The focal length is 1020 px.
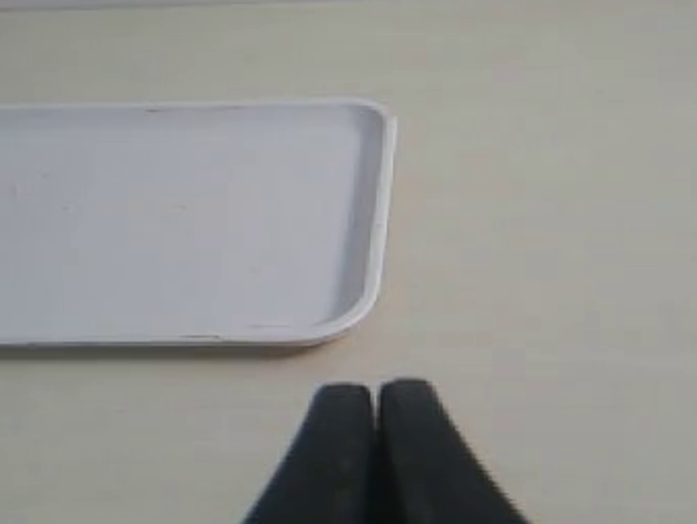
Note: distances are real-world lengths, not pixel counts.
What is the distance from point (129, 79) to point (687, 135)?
1.047 feet

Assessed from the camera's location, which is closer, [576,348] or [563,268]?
[576,348]

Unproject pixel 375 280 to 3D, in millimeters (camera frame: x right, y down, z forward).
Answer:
(11, 8, 428)

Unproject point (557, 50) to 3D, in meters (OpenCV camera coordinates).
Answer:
(0.124, -0.125, 0.595)

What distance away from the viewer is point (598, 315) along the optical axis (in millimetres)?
410

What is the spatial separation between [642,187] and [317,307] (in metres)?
0.169

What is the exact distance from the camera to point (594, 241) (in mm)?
448

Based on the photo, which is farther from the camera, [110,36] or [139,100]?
[110,36]

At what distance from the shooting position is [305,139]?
528 mm

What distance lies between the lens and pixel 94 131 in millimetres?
552

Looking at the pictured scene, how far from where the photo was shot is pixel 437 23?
0.638m

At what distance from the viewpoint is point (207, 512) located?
34.9cm

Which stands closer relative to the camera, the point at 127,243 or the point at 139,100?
the point at 127,243

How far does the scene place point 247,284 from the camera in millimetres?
437

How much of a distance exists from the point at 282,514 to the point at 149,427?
0.987 feet

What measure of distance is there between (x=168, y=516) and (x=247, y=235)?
0.153m

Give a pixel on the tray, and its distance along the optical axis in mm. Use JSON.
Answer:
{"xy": [102, 226], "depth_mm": 479}

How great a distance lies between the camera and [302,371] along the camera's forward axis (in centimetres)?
39.6
